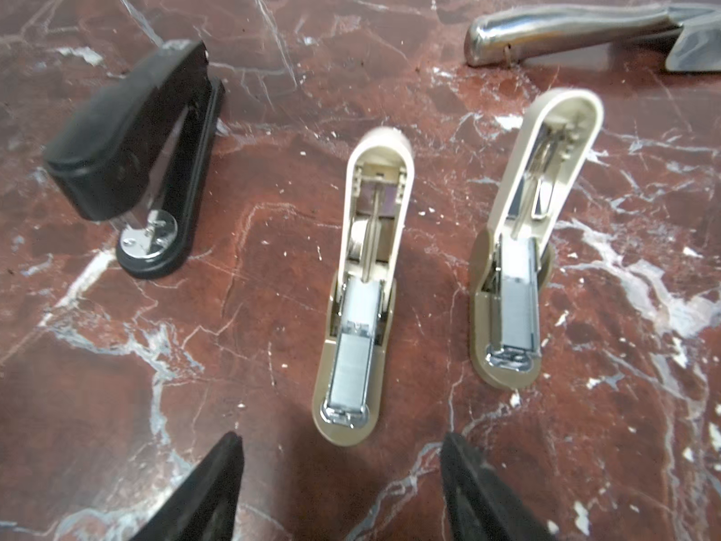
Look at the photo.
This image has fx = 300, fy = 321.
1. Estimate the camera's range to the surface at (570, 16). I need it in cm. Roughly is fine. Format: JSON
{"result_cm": 22}
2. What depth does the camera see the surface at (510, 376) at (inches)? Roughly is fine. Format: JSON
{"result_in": 5}
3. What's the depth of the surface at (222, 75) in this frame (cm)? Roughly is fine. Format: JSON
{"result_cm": 23}
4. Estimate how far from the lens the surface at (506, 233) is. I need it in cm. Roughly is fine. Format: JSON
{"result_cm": 15}
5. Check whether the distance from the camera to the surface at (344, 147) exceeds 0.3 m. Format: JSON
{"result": false}
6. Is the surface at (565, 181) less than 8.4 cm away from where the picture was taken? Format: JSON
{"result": false}
